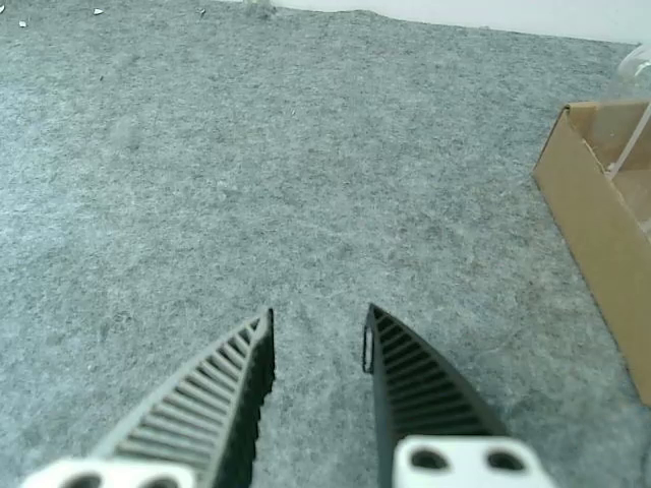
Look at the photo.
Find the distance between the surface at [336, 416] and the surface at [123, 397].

I get 3.6 inches.

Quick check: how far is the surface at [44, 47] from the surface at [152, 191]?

The distance is about 8.1 inches.

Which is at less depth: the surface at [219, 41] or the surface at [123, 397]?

Going with the surface at [123, 397].

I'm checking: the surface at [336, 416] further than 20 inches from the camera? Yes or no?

no

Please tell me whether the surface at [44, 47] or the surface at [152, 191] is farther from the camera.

The surface at [44, 47] lies farther out.

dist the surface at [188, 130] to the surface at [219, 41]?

4.4 inches or so.

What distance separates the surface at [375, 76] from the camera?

The camera is 13.1 inches from the surface at [375, 76].

